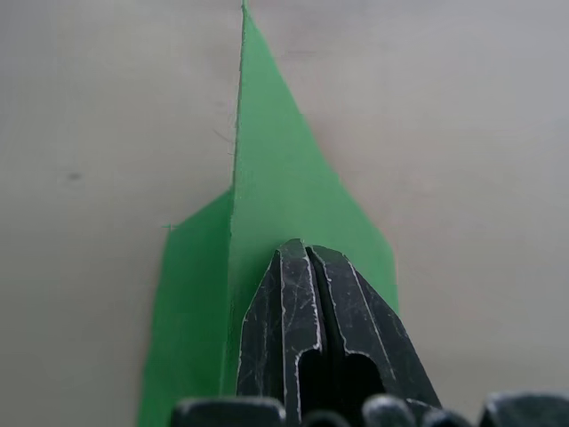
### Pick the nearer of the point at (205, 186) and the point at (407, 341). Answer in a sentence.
Measured from the camera, the closer of the point at (205, 186) and the point at (407, 341) is the point at (407, 341).

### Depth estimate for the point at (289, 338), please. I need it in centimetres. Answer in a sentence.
The point at (289, 338) appears at a camera distance of 6.0 centimetres.

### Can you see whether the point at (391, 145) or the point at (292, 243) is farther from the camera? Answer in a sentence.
Looking at the point at (391, 145) and the point at (292, 243), the one further back is the point at (391, 145).

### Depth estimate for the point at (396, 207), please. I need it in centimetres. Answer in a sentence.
From the viewpoint of this photo, the point at (396, 207) is 15.1 centimetres away.

